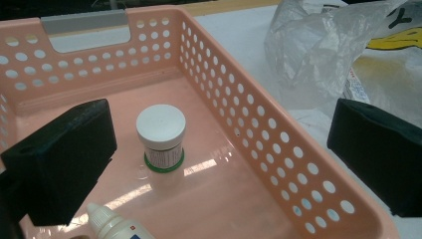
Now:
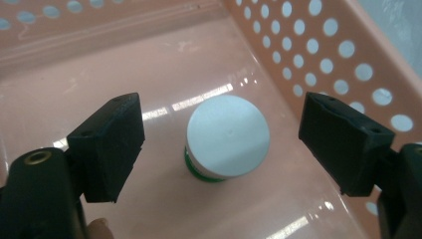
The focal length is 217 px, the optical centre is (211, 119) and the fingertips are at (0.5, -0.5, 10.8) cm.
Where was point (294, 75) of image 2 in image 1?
[217, 102]
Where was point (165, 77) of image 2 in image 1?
[137, 111]
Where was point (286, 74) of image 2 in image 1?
[214, 103]
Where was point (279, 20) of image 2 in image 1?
[204, 72]
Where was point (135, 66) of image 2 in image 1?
[118, 105]
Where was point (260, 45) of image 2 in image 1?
[200, 90]
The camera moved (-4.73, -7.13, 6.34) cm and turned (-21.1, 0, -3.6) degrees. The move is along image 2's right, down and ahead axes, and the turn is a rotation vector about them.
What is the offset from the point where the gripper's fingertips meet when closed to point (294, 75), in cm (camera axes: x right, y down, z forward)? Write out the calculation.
In image 1: (217, 102)
Lens distortion: small
Corrected for the turn = (217, 102) rotated by (21.1, 0, 3.6) degrees = (222, 16)
Parallax in x = 222 - 294 = -72 px
Pixels from centre = 222 - 211 = 11 px
Depth = (focal length · move right - pixels from centre · move ahead) / parallax = (217 · (-4.73) - 11 · 6.34) / (-72) = (-1026.41 - 69.74) / (-72) = -1096.15 / (-72) = 15.2 cm
Right of the camera = (x - centre x) · depth / focal length = (294 - 211) · 15.2 / 217 = 5.8 cm
Down from the camera = (y - centre y) · depth / focal length = (75 - 119) · 15.2 / 217 = -3.1 cm
Offset = (right, down, depth) - fingertips = (5.8, -3.1, 15.2) - (0.5, -0.5, 10.8) = (5.3, -2.6, 4.4) cm
Between the fingers? no
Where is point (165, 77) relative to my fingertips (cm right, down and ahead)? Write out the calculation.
In image 1: (137, 111)
Lens distortion: small
Corrected for the turn = (137, 111) rotated by (21.1, 0, 3.6) degrees = (134, 21)
Parallax in y = 21 - 77 = -56 px
Pixels from centre = 21 - 119 = -98 px
Depth = (focal length · move down - pixels from centre · move ahead) / parallax = (217 · (-7.13) - (-98) · 6.34) / (-56) = (-1547.21 - (-621.32)) / (-56) = -925.89 / (-56) = 16.5 cm
Right of the camera = (x - centre x) · depth / focal length = (165 - 211) · 16.5 / 217 = -3.5 cm
Down from the camera = (y - centre y) · depth / focal length = (77 - 119) · 16.5 / 217 = -3.2 cm
Offset = (right, down, depth) - fingertips = (-3.5, -3.2, 16.5) - (0.5, -0.5, 10.8) = (-4.0, -2.7, 5.7) cm
Between the fingers? no
